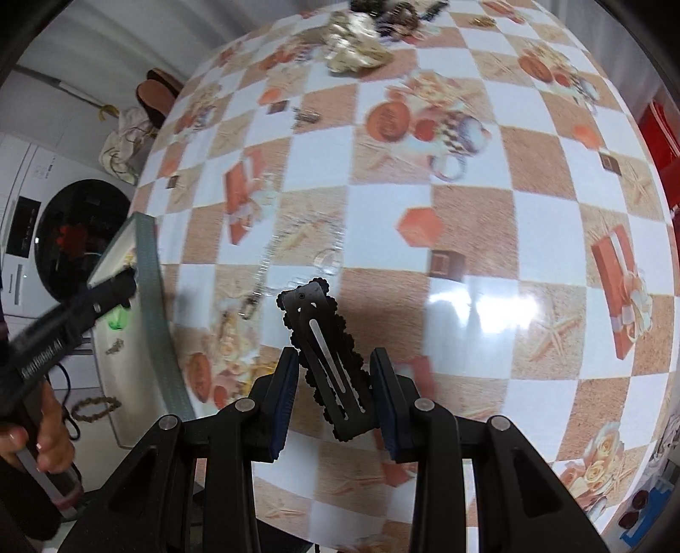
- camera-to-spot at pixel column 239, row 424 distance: 6.5 cm
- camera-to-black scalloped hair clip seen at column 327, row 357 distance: 11.9 cm
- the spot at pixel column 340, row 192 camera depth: 19.6 cm
